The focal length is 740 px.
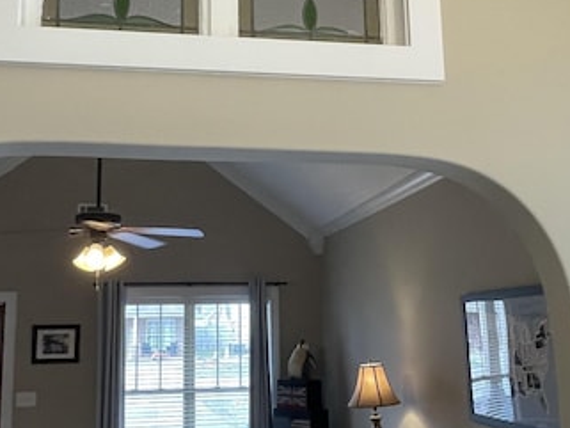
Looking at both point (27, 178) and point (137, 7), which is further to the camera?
point (27, 178)

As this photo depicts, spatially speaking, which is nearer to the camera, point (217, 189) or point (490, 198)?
point (490, 198)

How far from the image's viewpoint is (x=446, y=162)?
2.15 meters

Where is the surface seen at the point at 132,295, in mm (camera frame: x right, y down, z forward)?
(-1456, 777, 6993)

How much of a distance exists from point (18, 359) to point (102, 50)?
5522mm

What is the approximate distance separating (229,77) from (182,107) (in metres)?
0.16

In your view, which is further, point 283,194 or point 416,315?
point 283,194

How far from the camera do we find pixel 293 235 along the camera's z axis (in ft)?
24.4

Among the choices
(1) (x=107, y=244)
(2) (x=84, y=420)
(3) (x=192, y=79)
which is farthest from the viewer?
(2) (x=84, y=420)

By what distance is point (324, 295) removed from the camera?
23.9 feet

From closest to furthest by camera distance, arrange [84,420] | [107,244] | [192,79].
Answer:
1. [192,79]
2. [107,244]
3. [84,420]

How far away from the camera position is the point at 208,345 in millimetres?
7085

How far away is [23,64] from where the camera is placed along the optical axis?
1.93 metres

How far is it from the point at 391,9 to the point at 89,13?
0.90 m

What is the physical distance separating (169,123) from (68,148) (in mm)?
282

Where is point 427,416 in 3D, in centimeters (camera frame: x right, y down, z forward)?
(91, 130, 479)

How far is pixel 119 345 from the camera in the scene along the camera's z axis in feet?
22.5

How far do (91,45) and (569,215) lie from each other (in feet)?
4.72

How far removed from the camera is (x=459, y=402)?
436cm

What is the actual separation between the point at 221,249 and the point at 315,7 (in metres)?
5.16

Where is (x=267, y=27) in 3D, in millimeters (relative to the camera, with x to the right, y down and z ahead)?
(-54, -548, 2176)

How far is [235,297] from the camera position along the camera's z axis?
23.6ft

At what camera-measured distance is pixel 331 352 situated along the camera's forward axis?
6.93m
